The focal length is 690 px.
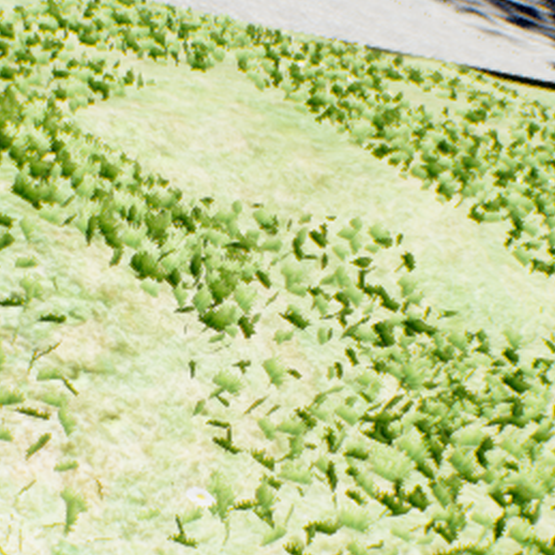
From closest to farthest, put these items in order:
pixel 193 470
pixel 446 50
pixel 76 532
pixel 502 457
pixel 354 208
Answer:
pixel 76 532 < pixel 193 470 < pixel 502 457 < pixel 354 208 < pixel 446 50

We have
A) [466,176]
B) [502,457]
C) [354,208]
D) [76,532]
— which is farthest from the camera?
[466,176]

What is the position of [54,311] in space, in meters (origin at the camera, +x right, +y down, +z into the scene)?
(-0.78, 0.12, 2.29)

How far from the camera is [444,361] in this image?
3.40 meters

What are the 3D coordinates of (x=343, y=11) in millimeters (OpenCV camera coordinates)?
(1119, -4845, 13429)

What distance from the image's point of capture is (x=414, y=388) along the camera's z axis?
10.3 ft

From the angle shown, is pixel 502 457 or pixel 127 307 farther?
pixel 502 457

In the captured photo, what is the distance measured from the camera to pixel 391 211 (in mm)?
3966

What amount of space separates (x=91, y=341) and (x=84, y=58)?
2581 mm

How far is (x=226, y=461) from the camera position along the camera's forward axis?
2327 millimetres

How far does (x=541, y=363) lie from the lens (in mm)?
3640

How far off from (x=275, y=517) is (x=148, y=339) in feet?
2.50

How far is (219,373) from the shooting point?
96.6 inches

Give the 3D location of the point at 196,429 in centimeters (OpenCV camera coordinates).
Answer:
(-29, 54, 233)

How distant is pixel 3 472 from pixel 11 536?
0.19 meters

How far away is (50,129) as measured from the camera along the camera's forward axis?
2.98 m

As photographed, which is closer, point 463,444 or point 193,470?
point 193,470

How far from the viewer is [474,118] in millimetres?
6268

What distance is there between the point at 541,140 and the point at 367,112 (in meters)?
2.40

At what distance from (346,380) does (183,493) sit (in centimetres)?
96

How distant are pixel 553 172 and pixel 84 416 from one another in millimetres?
4414

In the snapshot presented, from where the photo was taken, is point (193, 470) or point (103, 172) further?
point (103, 172)

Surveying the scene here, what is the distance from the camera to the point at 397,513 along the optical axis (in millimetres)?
2411
